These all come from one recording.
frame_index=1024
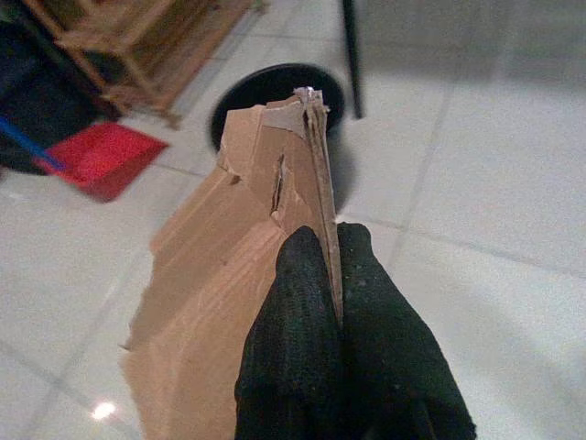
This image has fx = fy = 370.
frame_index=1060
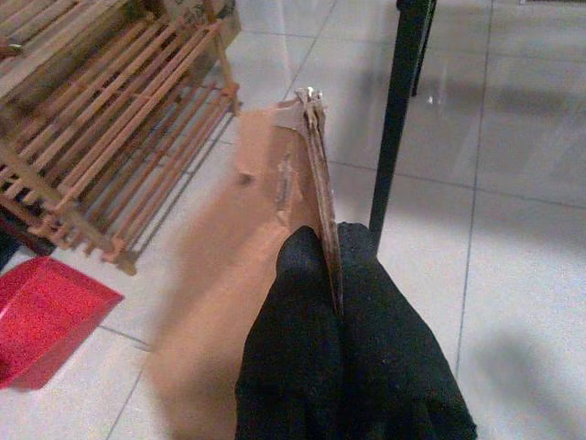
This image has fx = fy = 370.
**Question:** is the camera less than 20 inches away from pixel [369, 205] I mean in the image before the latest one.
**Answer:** No.

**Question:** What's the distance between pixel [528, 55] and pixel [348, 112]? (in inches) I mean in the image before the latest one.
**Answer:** 17.4 inches.

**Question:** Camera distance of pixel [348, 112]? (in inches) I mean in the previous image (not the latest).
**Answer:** 35.9 inches.

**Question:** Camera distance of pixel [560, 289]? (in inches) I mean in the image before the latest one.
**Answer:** 24.5 inches.

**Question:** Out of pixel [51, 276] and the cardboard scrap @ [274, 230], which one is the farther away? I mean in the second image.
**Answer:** Pixel [51, 276].

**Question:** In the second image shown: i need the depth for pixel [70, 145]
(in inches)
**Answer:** 27.8 inches.

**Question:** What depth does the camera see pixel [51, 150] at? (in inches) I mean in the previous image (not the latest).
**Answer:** 41.1 inches.

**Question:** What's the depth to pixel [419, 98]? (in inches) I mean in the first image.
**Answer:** 34.9 inches.

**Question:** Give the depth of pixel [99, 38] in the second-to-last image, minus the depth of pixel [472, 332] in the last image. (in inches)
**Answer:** 8.0 inches.

